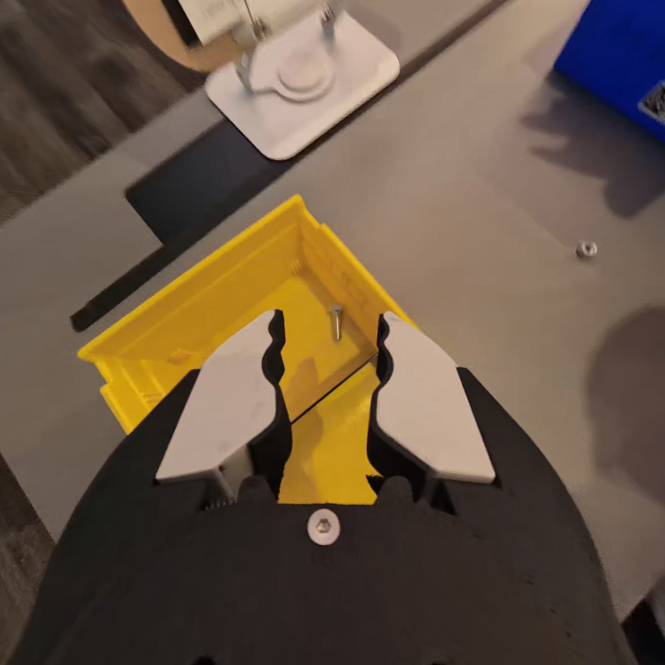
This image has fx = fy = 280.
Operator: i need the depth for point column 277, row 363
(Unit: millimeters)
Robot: 106 millimeters.
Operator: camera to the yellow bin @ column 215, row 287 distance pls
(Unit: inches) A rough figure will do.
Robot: 10 inches.
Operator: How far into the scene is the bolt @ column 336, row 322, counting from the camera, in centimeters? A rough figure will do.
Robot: 30 centimeters.
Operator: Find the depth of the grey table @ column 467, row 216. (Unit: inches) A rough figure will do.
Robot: 13 inches.
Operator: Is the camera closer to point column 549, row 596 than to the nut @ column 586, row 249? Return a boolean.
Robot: True
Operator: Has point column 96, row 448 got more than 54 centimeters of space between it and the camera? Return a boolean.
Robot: False
